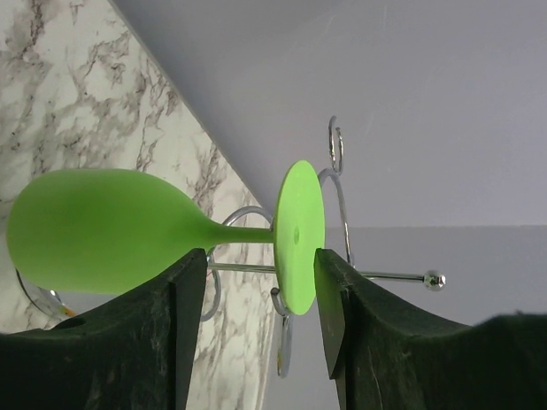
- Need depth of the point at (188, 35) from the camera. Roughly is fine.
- approx. 0.43 m
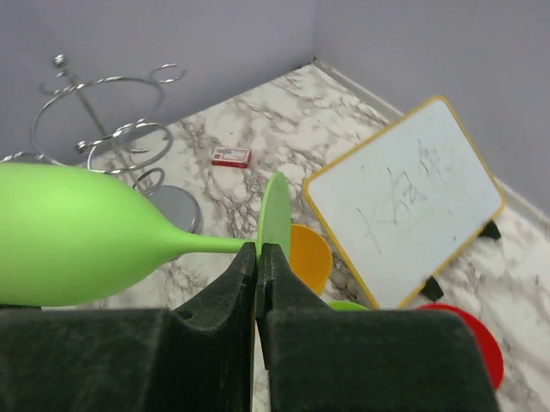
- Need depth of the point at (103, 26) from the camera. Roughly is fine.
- approx. 0.56 m
